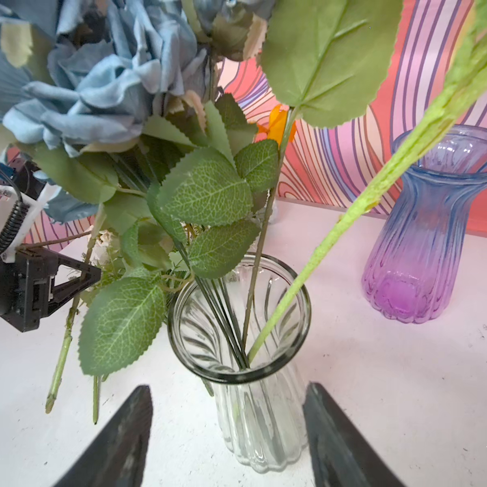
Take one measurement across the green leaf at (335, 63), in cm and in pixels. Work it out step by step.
Physical size ~ 7.0 cm
Edge pixels: (260, 63), (389, 63)
Size in pixels = 389 - 260 = 129 px
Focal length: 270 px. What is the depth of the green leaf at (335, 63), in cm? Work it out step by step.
Depth = focal length * physical size / size in pixels = 270 * 7.0 / 129 = 14.7 cm
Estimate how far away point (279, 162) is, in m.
0.182
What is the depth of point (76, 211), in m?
0.182
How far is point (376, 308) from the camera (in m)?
0.395
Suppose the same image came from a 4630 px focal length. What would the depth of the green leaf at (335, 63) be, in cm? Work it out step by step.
Depth = focal length * physical size / size in pixels = 4630 * 7.0 / 129 = 251.2 cm
